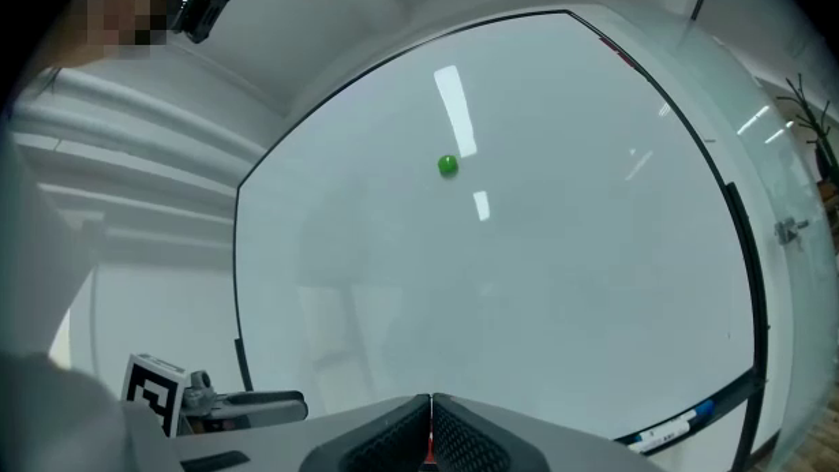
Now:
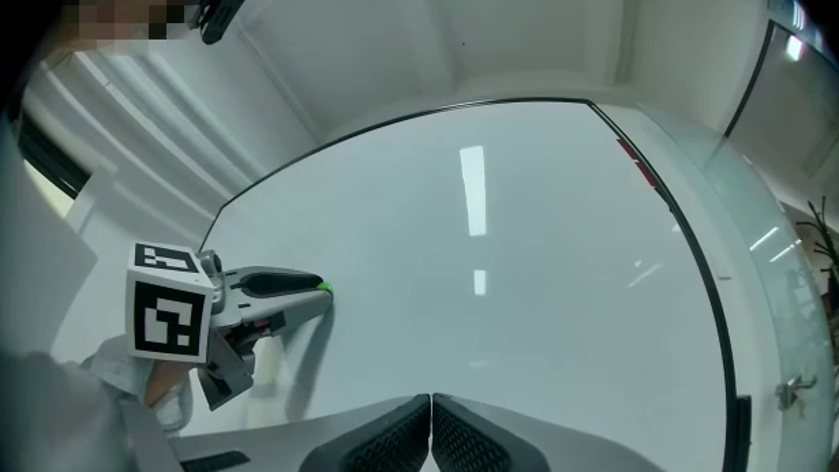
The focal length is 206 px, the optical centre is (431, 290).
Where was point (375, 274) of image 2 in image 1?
[483, 139]
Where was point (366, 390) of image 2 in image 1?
[516, 205]
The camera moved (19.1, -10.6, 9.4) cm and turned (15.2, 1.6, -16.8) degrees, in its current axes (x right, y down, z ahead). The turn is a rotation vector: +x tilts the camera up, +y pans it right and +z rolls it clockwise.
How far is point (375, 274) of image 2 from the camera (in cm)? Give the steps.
In image 1: (483, 139)
Lens distortion: too large to triangulate
Depth by eye ≈ 23.3 cm
